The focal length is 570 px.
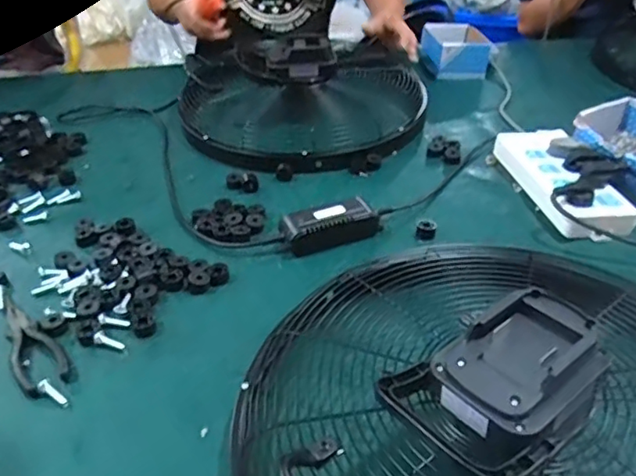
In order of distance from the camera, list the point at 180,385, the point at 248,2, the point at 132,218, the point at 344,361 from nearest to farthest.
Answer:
the point at 344,361
the point at 180,385
the point at 132,218
the point at 248,2

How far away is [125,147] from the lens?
992 mm

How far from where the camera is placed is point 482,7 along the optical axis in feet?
7.857

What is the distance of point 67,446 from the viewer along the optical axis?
493 mm

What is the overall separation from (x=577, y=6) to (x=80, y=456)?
5.263ft

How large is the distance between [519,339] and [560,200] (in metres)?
0.345

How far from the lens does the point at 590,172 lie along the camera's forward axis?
77.3 centimetres

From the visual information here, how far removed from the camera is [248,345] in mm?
576

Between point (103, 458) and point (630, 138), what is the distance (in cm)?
88.4

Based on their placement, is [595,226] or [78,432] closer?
[78,432]

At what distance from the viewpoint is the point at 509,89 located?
1.186m

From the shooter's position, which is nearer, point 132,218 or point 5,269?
point 5,269

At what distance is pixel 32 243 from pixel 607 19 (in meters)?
1.485

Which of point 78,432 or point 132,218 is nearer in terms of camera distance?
point 78,432

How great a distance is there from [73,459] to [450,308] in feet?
1.153

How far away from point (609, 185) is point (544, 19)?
41.32 inches

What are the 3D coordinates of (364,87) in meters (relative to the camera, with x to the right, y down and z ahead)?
(0.087, -0.282, 1.065)

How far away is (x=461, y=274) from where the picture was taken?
57.8cm

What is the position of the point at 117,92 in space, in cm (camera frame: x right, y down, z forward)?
(-41.1, -29.9, 116.4)

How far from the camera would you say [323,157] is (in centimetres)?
89.7

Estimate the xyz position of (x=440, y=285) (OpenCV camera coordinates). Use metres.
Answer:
(0.120, 0.046, 0.556)

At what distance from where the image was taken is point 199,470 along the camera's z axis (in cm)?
47.6

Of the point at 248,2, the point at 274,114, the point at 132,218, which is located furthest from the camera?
the point at 248,2
